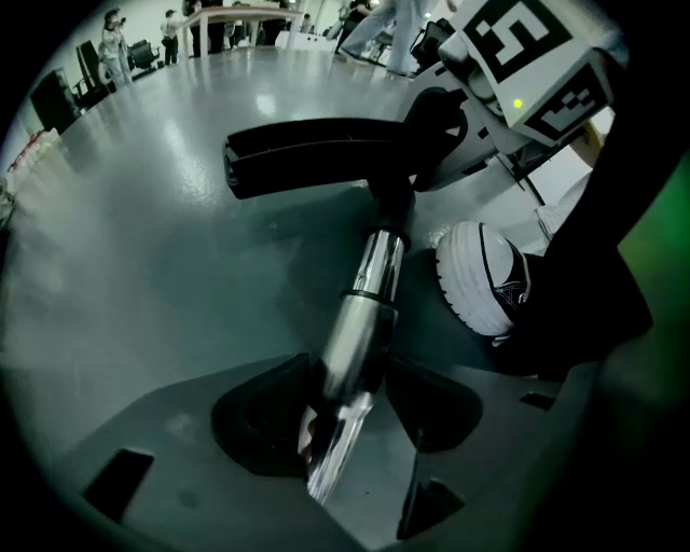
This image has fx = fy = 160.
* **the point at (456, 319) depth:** 19 cm.
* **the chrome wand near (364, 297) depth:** 12 cm.
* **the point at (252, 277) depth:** 13 cm.
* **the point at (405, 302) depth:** 17 cm.
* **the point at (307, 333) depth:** 13 cm.
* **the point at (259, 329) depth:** 12 cm.
